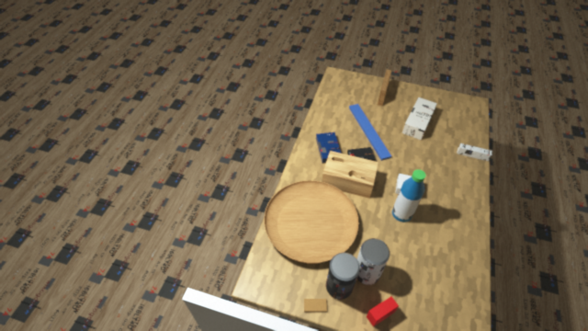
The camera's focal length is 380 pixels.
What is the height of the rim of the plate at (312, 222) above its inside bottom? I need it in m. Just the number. 0.028
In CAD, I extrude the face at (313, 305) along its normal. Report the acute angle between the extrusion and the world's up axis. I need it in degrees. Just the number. 1
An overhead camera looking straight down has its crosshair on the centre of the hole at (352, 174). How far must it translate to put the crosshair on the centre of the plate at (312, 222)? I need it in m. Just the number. 0.171
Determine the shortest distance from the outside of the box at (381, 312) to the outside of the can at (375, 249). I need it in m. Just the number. 0.052
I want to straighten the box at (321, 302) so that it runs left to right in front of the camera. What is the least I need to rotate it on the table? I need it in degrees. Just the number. 1
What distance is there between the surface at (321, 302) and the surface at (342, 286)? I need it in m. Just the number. 0.090
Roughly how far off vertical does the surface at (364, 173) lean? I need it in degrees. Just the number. 90
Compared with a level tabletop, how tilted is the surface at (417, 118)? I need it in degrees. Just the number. 0
